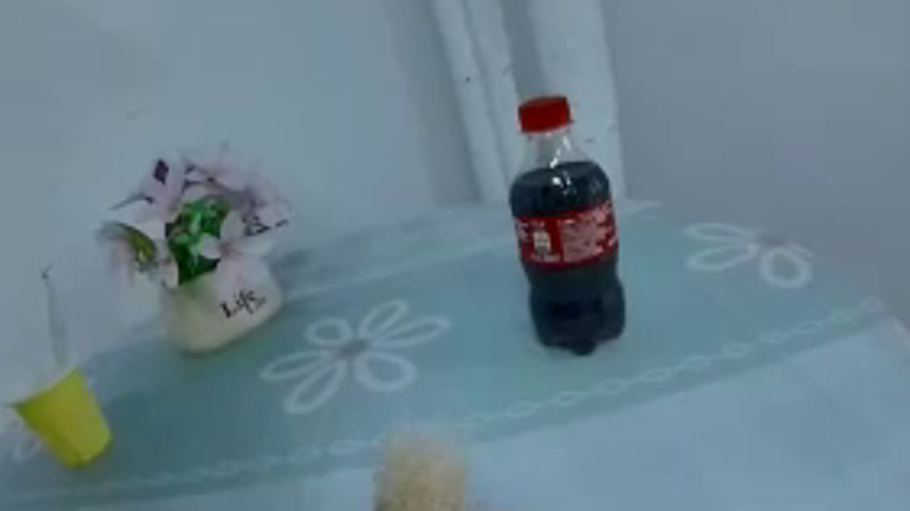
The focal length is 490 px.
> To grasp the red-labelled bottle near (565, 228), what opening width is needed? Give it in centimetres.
Just about 5.6 cm.
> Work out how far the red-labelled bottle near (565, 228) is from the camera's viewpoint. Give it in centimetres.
It's about 26.9 cm away.
